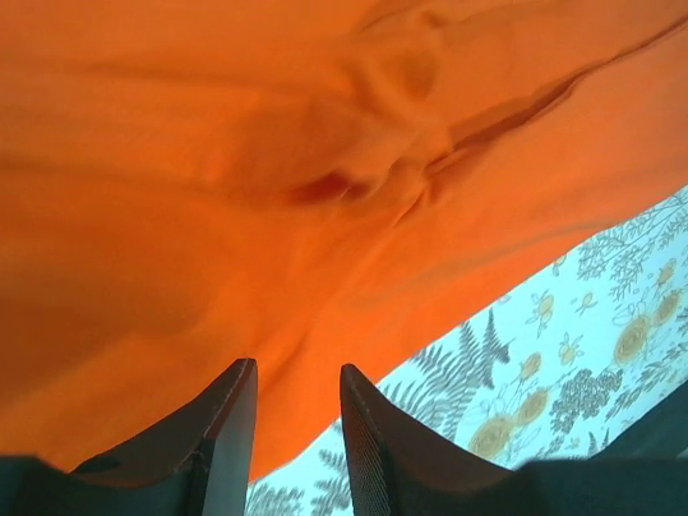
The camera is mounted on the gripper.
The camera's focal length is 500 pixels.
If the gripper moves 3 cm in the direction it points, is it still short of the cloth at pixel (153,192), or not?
Yes.

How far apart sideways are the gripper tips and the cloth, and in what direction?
Left: 4.6 cm.

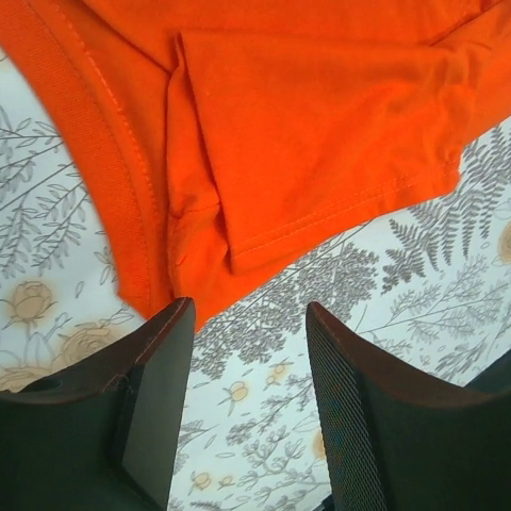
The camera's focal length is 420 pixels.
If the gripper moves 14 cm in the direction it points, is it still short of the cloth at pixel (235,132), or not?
No.

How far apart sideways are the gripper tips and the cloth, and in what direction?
Left: 0.6 cm.

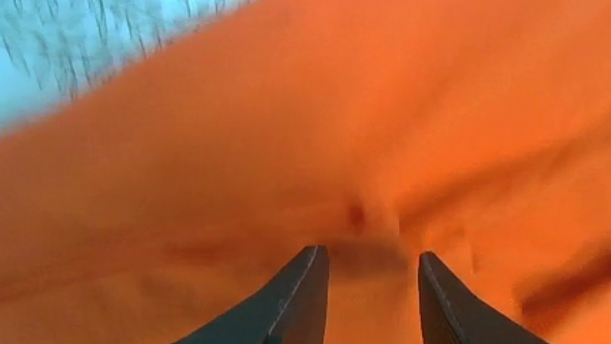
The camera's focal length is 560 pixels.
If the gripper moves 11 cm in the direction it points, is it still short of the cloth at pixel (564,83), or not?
No.

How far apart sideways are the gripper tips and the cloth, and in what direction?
Right: 5.9 cm.

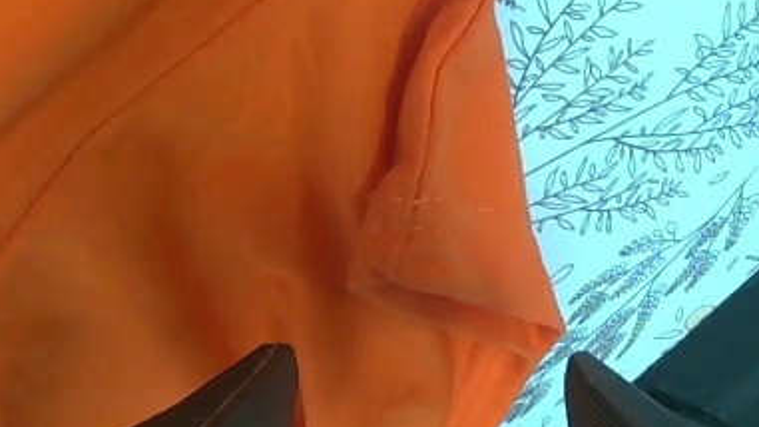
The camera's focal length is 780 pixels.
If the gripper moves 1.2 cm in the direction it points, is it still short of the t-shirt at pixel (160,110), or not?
Yes.

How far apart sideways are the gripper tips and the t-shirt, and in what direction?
Left: 4.4 cm.

